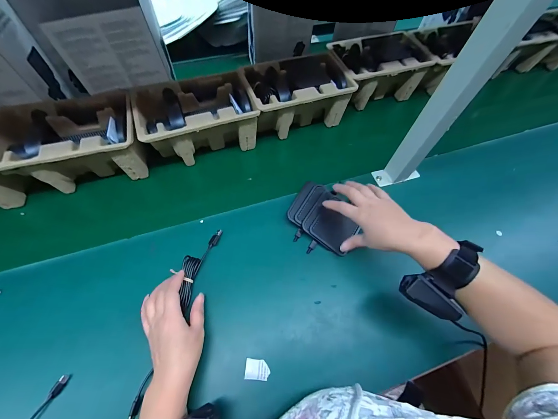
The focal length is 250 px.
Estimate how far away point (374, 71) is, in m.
0.57
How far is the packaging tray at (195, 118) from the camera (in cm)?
51.0
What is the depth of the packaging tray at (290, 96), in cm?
56.8
